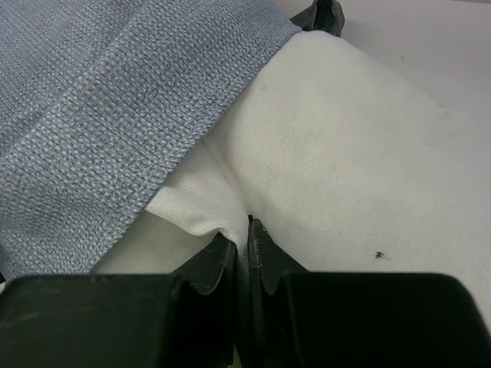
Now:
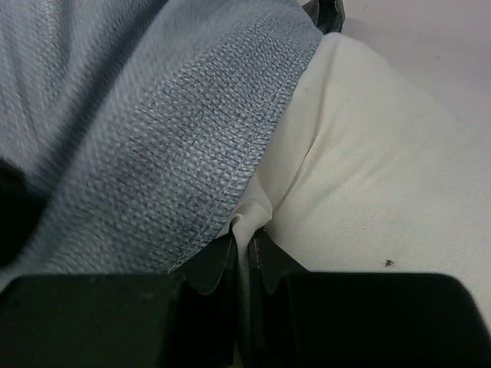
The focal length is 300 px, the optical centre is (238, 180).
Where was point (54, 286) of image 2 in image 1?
on the gripper
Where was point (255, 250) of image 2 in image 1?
on the gripper
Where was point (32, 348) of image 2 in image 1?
on the gripper
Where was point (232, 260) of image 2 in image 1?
on the gripper
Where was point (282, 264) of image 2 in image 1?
on the gripper
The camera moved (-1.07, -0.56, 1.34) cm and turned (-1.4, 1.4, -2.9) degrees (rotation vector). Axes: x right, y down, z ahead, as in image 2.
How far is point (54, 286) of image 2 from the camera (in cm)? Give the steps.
In image 1: it moves with the camera, so can't triangulate
Depth ~ 3.3 cm
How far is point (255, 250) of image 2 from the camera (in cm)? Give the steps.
In image 1: it moves with the camera, so can't triangulate
Depth ~ 9.8 cm
